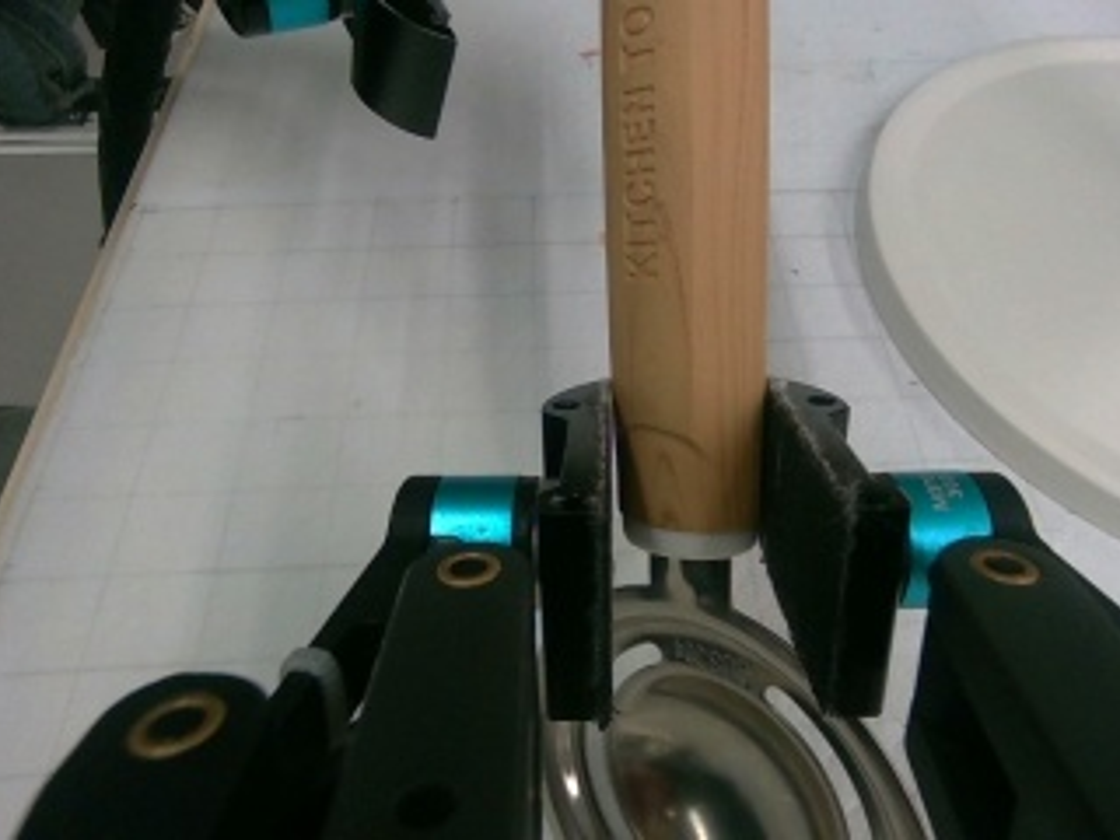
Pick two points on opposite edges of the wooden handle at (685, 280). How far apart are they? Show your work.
Real size ≈ 1.8 cm
Endpoints: (610, 280), (764, 280)
Size in the image = 764 - 610 = 154 px
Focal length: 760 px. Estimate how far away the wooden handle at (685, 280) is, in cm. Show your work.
Distance = focal length × real size / size in the image = 760 × 1.8 / 154 = 8.9 cm
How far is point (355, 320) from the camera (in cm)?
20.6
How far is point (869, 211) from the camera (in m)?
0.22
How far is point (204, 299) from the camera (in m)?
0.21
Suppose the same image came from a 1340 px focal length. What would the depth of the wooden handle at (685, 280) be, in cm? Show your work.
Distance = focal length × real size / size in the image = 1340 × 1.8 / 154 = 15.7 cm
